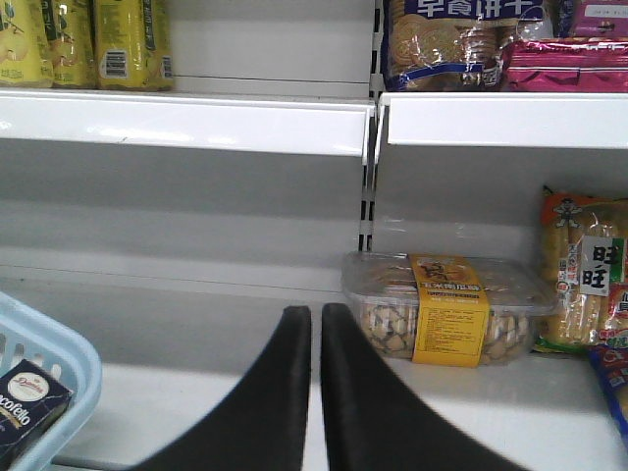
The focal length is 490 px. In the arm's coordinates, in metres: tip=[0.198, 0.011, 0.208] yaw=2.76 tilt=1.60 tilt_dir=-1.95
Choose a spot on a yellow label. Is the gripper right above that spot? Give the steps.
Yellow label: pixel (454, 308)
Spot straight below the gripper: (313, 341)
Gap right in the picture: about 0.160 m
Gap up in the picture: about 0.357 m
Picture right, in the arm's axes = (cos(yaw), sin(yaw)) = (cos(2.76), sin(2.76)) = (-0.928, 0.372)
Picture up, in the arm's axes = (-sin(yaw), cos(yaw)) = (-0.372, -0.928)
Move = gap right * picture right + gap up * picture up = 0.160 * (-0.928, 0.372) + 0.357 * (-0.372, -0.928) = (-0.281, -0.272) m
Goal = tip + move = (0.198, 0.011) + (-0.281, -0.272) = (-0.083, -0.261) m
Distance to move = sqrt((-0.281)^2 + (-0.272)^2) = 0.391 m
Lined up (within 0.02 m)? 0.391 >= 0.02, so no
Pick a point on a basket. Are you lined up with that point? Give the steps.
Basket: pixel (31, 336)
Spot straight below the gripper: (313, 341)
Gap right in the picture: about -0.201 m
Gap up in the picture: about 0.211 m
Picture right, in the arm's axes = (cos(yaw), sin(yaw)) = (cos(2.76), sin(2.76)) = (-0.928, 0.372)
Picture up, in the arm's axes = (-sin(yaw), cos(yaw)) = (-0.372, -0.928)
Move = gap right * picture right + gap up * picture up = -0.201 * (-0.928, 0.372) + 0.211 * (-0.372, -0.928) = (0.108, -0.271) m
Goal = tip + move = (0.198, 0.011) + (0.108, -0.271) = (0.306, -0.260) m
Distance to move = sqrt(0.108^2 + (-0.271)^2) = 0.292 m
Lined up (within 0.02 m)? 0.292 >= 0.02, so no
